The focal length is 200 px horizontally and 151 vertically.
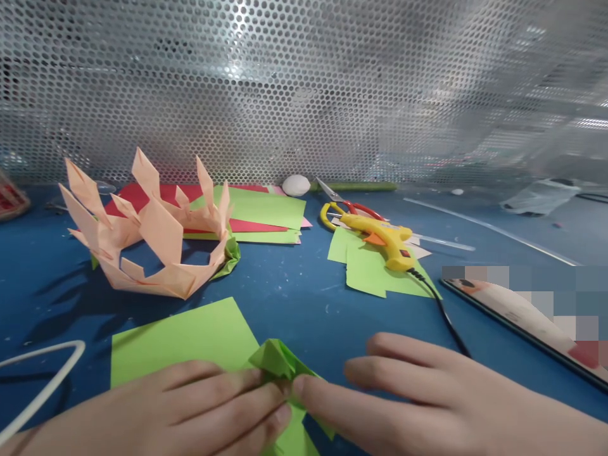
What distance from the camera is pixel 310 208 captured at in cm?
41.2

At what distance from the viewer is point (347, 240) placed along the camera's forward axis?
13.05 inches

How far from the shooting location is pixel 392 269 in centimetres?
29.4

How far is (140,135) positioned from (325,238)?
15.95 inches

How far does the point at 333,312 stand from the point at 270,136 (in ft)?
1.34

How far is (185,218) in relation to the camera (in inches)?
9.98

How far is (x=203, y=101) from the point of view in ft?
1.02

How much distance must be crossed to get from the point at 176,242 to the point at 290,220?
0.23 m

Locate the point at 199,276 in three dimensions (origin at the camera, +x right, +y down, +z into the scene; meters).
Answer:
(-0.098, 0.061, 0.174)

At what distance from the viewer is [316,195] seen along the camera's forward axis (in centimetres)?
49.0

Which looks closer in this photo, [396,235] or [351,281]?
[351,281]

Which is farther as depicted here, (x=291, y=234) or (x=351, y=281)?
(x=291, y=234)

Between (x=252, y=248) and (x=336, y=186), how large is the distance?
1.048ft

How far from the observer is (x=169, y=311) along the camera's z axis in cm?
16.6

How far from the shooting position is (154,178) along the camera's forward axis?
0.20m

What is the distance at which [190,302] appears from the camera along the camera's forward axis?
0.18 metres

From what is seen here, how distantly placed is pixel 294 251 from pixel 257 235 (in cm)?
6.1

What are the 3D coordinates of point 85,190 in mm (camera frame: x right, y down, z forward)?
(-191, -45, 139)

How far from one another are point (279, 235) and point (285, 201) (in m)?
0.15

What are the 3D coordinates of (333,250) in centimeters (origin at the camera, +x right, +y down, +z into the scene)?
(3.9, 4.3, 30.5)
